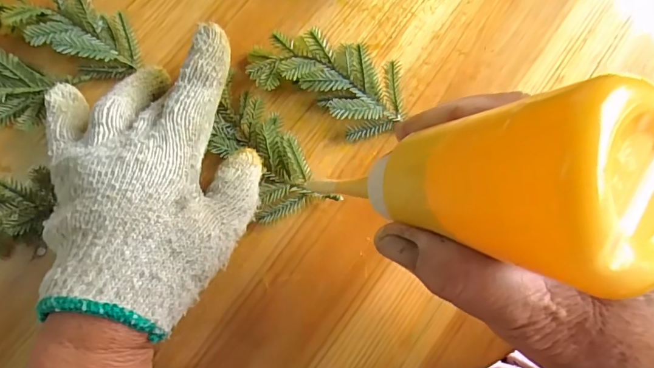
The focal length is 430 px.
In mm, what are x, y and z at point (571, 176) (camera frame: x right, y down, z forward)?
(54, -2, 94)

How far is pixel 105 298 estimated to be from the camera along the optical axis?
19.3 centimetres

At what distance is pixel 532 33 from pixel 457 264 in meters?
0.242

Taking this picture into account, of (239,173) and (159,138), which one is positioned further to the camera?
(239,173)

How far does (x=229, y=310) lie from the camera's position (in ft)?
0.865

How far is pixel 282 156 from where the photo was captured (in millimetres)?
277

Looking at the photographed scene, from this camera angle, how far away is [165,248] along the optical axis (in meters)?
0.209

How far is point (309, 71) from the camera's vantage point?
28.0cm

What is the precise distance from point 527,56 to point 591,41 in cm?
4.9

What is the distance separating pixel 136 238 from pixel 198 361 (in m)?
0.095

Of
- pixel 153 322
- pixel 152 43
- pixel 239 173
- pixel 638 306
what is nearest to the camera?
pixel 638 306

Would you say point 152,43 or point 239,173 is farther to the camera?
point 152,43

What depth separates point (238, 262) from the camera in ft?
0.886

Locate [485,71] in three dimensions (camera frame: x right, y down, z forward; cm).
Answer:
(11.2, -8.0, 30.2)

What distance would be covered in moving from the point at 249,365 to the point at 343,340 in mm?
58

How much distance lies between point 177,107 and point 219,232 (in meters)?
0.075

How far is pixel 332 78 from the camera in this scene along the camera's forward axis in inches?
11.04

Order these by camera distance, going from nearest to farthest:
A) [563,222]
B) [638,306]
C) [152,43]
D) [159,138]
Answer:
[563,222]
[638,306]
[159,138]
[152,43]

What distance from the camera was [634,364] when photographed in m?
0.141

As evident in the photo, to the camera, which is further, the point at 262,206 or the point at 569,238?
the point at 262,206

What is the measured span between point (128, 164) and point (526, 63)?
10.53 inches

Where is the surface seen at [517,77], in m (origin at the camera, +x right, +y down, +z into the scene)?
(0.133, -0.075, 0.299)

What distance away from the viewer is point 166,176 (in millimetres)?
220
